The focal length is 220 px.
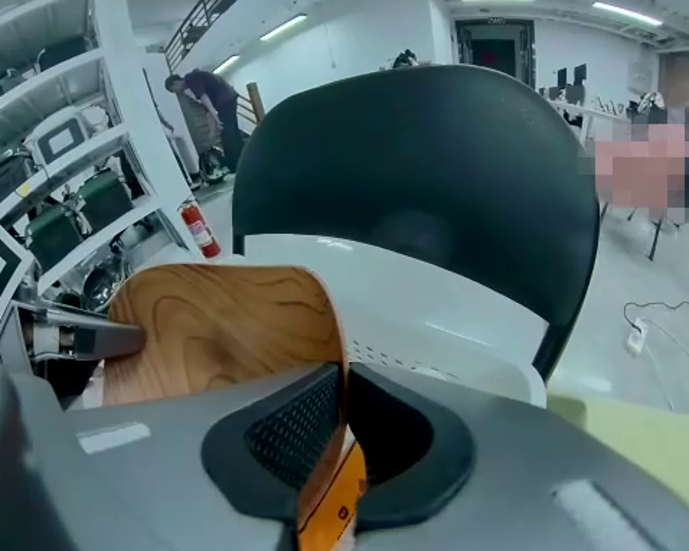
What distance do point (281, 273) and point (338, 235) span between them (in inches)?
4.50

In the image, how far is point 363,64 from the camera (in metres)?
2.750

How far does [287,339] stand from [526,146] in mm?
230

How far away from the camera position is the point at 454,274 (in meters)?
0.187

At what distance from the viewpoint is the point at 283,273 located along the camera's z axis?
15.0 cm

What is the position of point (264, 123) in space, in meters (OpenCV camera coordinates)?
(-0.107, -0.199, 0.239)

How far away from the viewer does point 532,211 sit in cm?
12.6

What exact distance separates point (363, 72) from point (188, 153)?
318.9 centimetres

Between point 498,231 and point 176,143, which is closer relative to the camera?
point 498,231

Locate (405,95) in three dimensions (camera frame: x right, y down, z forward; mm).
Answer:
(55, -158, 153)

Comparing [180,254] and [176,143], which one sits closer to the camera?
[180,254]

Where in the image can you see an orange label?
[333,515]

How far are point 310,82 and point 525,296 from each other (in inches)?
202.53

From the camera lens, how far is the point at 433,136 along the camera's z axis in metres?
0.153

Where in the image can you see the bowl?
[215,325]

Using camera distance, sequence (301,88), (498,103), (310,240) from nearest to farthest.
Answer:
(498,103) < (310,240) < (301,88)

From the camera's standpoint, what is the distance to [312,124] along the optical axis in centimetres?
20.8

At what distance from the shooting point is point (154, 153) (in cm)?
102.5

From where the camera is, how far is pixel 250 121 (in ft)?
11.546
